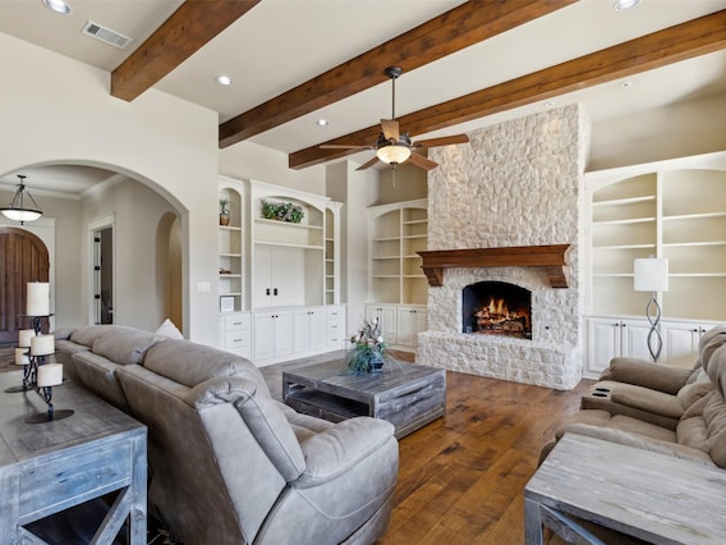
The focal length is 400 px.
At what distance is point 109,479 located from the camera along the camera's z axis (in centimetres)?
147

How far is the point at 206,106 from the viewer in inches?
188

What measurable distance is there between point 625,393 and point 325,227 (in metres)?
5.24

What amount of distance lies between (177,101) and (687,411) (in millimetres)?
5338

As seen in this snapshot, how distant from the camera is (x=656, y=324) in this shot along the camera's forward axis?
4.42m

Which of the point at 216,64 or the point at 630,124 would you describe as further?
the point at 630,124

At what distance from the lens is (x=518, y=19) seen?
2.78 metres

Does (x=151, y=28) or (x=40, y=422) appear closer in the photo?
(x=40, y=422)

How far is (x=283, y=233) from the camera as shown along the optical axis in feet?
21.8

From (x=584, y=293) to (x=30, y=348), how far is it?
18.4 ft

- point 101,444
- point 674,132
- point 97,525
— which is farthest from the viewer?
point 674,132

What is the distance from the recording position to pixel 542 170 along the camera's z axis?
5203 mm

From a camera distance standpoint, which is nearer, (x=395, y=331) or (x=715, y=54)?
(x=715, y=54)

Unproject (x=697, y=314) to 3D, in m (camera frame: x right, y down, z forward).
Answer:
(4.03, 0.50, 4.80)

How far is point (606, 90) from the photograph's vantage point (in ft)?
14.7

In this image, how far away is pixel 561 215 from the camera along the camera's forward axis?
506cm

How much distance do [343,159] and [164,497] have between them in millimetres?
6060

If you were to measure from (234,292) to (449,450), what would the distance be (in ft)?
13.1

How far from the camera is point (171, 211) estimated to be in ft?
18.8

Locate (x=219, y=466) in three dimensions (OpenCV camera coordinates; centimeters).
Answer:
(-49, 66, 136)

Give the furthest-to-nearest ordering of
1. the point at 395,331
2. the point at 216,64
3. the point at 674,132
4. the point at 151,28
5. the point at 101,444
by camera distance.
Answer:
the point at 395,331 > the point at 674,132 > the point at 216,64 > the point at 151,28 > the point at 101,444

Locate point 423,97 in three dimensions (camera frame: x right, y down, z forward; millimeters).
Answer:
(695, -1998, 4553)

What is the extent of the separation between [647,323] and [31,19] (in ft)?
22.1
